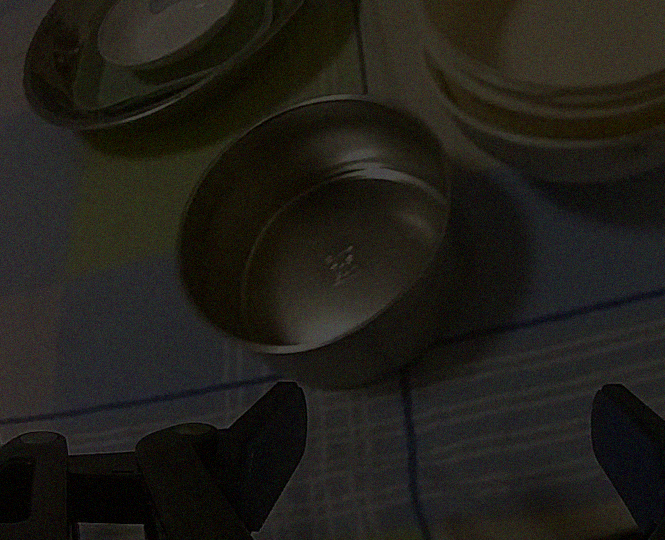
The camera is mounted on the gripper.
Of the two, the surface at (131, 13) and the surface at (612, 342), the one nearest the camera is the surface at (612, 342).
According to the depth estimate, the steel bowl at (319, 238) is 30 cm from the camera.
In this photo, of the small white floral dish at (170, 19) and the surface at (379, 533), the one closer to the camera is the surface at (379, 533).
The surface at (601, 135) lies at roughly 20 cm from the camera.
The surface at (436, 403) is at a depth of 25 cm.
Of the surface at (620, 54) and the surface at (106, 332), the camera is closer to the surface at (620, 54).
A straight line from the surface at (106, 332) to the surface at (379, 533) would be 17 cm long.
